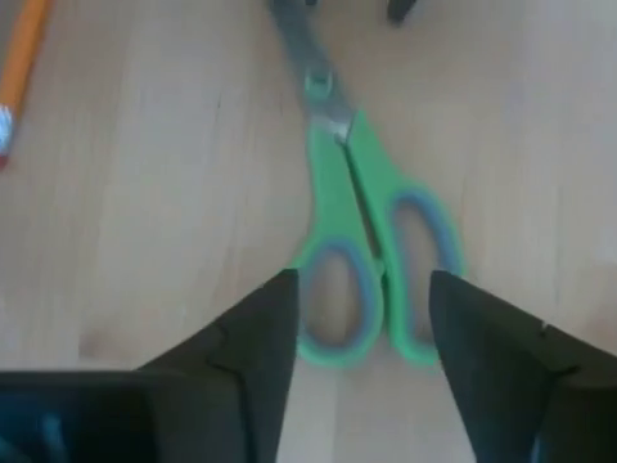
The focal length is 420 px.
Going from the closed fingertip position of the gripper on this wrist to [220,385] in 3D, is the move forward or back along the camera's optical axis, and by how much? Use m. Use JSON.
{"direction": "back", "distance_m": 0.051}

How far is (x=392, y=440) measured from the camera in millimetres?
144

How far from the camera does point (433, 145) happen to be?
0.550 ft

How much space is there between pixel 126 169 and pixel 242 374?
0.339 feet

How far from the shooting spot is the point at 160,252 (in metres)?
0.141

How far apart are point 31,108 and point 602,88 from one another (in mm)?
235

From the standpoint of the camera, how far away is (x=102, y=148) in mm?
143

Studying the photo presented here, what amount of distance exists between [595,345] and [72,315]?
0.641 feet

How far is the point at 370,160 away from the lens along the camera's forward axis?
0.159 meters

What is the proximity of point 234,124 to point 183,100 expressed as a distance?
0.065ft

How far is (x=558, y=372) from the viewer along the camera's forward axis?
59 millimetres

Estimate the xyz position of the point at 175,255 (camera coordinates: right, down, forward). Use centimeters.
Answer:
(-4.4, 0.8, 14.2)

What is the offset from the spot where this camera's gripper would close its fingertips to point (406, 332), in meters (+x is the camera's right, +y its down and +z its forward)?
(0.022, 0.018, 0.043)

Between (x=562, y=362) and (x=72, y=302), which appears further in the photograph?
(x=72, y=302)

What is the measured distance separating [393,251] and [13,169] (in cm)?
13.1

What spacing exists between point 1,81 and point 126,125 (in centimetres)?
3.9

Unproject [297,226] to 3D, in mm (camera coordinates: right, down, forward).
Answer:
(-4, -2, 151)

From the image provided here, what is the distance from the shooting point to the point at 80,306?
134 millimetres

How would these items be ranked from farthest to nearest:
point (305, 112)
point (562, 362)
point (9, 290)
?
1. point (305, 112)
2. point (9, 290)
3. point (562, 362)

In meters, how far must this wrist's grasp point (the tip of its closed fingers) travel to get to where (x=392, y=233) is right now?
0.054

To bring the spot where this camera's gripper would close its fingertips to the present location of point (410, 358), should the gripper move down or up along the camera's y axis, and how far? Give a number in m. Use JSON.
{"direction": "down", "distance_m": 0.027}

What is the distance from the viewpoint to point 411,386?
0.488ft

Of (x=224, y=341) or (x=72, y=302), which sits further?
(x=72, y=302)

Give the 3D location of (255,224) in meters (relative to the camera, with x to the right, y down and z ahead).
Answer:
(-0.019, -0.002, 0.149)

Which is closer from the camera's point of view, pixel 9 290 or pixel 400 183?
pixel 9 290

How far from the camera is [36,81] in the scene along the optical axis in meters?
0.143

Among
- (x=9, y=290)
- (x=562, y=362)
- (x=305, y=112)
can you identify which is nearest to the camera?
(x=562, y=362)
